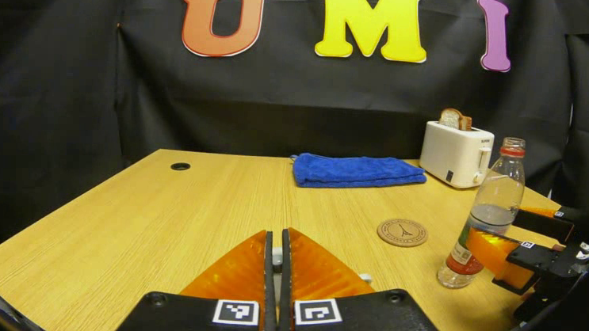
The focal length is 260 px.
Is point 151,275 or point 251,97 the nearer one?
point 151,275

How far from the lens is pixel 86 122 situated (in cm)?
58.8

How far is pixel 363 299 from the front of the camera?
0.076 metres

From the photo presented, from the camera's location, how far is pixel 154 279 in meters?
0.239

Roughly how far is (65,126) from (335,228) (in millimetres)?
802

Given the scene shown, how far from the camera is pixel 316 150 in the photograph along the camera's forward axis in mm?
758

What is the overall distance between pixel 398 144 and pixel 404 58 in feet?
0.980

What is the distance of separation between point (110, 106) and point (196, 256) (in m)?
0.717

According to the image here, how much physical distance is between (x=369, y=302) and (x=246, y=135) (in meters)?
0.720

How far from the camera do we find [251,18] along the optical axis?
0.637 metres

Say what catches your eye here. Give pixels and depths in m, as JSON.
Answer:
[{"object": "square black-and-white marker", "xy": [235, 312], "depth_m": 0.069}]

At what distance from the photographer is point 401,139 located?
72.0 centimetres

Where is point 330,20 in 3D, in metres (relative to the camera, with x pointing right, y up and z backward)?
(0.115, 0.476, -0.613)

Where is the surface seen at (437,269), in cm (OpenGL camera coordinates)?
(19.8, -17.4, -28.1)

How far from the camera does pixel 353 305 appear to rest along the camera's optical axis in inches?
2.89

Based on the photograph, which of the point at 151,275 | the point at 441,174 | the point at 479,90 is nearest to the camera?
the point at 151,275

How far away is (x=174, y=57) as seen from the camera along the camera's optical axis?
67.1 centimetres
